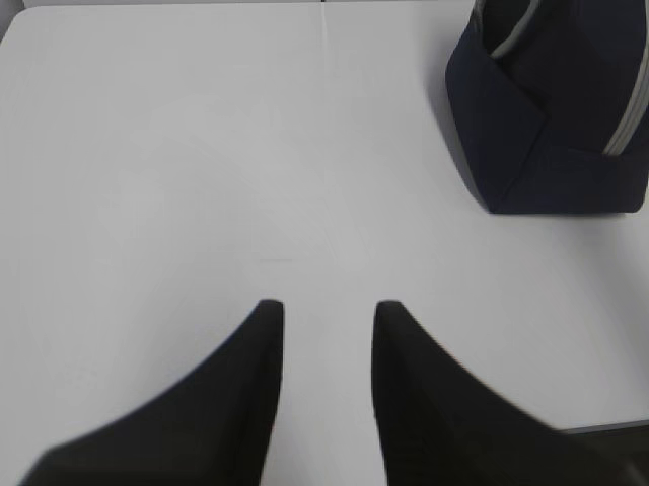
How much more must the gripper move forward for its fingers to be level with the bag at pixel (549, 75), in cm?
29
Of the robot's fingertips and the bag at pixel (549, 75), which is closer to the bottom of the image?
the robot's fingertips
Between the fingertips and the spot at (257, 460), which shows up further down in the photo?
the spot at (257, 460)
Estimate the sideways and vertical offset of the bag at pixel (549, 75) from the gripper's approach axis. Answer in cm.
17 right, 4 up
